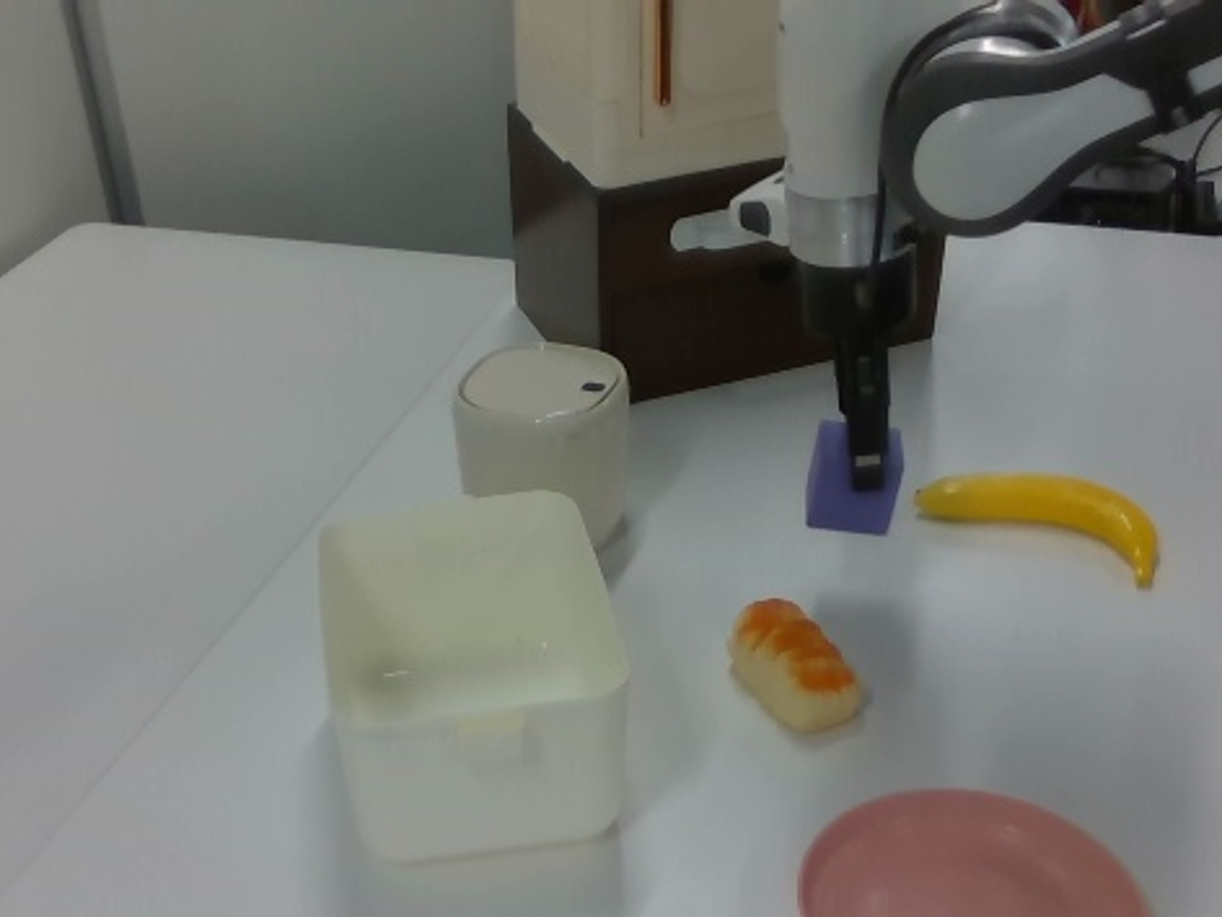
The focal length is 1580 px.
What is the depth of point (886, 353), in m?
1.08
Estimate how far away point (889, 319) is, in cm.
104.7
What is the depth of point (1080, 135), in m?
0.84
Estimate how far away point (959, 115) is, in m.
0.85
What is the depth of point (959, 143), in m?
0.86
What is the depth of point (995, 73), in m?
0.84
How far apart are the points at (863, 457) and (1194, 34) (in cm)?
36.5
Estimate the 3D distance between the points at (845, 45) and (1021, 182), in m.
0.14
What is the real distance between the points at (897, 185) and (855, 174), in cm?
8.3
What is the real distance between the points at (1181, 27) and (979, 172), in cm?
11.7
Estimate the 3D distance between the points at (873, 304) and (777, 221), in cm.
8.4
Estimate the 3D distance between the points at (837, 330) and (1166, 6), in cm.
29.4
